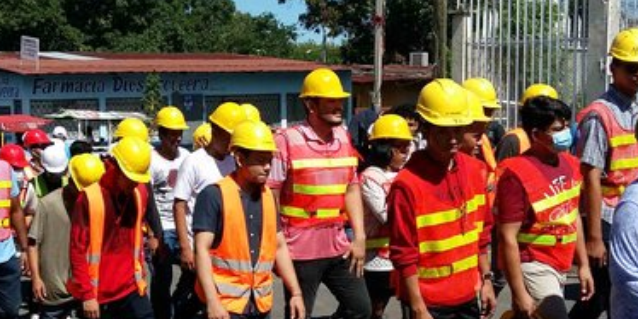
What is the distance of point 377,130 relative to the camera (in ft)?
22.4

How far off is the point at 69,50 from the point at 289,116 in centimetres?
1827

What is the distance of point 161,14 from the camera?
57.7 meters

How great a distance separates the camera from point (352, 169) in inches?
253

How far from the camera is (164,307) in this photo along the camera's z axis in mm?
7760

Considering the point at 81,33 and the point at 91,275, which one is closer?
the point at 91,275

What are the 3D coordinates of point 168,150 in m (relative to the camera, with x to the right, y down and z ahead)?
(-1.20, -0.07, 8.38)

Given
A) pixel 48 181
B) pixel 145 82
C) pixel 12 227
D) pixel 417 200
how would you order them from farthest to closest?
pixel 145 82 → pixel 48 181 → pixel 12 227 → pixel 417 200

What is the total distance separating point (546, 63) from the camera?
15.0 metres

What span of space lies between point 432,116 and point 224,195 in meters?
1.25

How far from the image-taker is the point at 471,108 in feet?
15.6

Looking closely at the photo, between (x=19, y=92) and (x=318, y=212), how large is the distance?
2837cm

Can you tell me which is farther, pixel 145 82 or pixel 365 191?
pixel 145 82

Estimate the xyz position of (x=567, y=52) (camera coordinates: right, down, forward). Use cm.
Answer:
(336, -145, 1477)

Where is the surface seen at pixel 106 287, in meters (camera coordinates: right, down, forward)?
(-1.22, 0.73, 6.00)

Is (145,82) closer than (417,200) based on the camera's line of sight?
No

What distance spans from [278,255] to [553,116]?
156cm

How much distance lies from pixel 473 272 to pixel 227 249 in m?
1.28

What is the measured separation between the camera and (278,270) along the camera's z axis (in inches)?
221

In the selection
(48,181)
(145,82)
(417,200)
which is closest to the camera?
(417,200)

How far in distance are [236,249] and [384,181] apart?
6.13 feet

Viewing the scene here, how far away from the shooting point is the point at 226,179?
212 inches

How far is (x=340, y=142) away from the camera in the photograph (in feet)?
21.1
